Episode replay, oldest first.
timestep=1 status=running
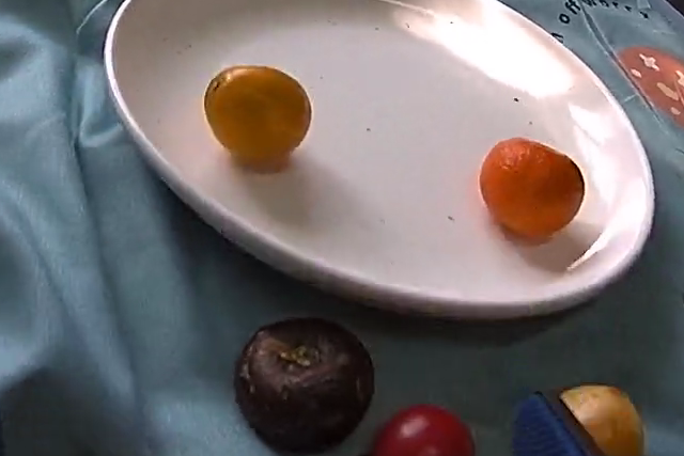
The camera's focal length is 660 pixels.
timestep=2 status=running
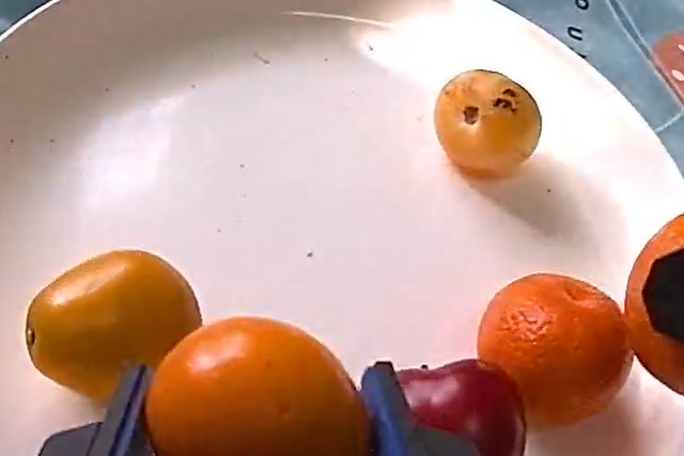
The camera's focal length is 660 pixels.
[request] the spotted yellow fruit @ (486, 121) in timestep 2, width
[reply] 39 millimeters.
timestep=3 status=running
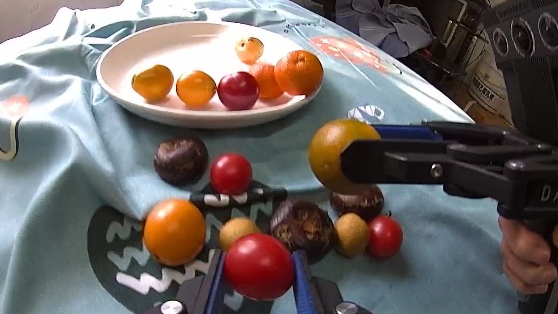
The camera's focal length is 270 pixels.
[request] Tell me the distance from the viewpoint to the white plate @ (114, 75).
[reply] 255 millimeters.
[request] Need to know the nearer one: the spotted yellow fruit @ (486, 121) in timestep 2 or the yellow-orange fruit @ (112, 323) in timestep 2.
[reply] The yellow-orange fruit.
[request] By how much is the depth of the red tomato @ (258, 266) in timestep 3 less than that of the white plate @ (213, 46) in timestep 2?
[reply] 143 millimeters.
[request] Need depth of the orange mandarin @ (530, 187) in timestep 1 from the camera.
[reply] 242 millimeters.
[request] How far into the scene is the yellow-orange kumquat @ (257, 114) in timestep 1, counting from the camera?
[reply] 242 millimeters.
